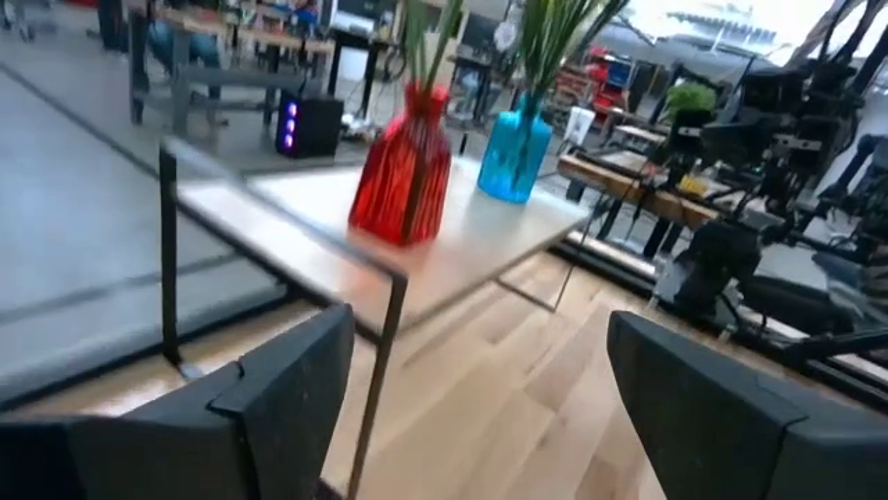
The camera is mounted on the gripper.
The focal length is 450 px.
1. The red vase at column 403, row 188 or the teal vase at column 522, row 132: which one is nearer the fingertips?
the red vase
